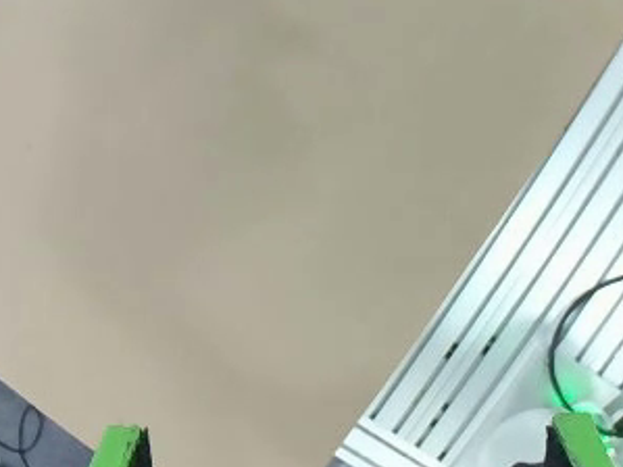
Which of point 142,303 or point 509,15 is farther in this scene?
point 142,303

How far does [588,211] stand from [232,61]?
38.9 cm

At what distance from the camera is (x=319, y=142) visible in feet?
2.11

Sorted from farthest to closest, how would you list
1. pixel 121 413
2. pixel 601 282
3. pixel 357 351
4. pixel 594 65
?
pixel 601 282, pixel 121 413, pixel 357 351, pixel 594 65

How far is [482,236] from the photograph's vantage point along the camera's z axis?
628mm

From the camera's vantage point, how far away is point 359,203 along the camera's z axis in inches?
25.33

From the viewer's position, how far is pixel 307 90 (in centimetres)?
63.9

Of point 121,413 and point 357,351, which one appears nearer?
point 357,351

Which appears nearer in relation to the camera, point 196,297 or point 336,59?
point 336,59

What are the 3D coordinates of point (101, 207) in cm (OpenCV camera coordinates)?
(-19.5, -2.4, 68.2)

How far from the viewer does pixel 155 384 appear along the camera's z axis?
0.70 meters

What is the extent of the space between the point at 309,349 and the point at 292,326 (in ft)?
0.08

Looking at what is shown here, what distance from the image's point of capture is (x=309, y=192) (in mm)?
649

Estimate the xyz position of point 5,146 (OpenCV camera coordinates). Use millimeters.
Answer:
(-297, -83, 691)

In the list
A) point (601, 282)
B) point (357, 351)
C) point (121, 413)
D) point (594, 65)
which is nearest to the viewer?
point (594, 65)

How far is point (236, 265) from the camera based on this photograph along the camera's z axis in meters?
0.67

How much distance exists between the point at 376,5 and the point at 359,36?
3.0 centimetres

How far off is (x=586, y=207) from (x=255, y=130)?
35.1cm

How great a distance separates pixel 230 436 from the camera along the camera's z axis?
690 millimetres

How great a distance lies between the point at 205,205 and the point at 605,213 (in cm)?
40.5

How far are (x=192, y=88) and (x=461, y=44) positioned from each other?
236 mm

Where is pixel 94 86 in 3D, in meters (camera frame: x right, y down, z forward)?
(-0.200, -0.134, 0.669)

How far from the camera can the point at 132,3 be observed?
25.71 inches
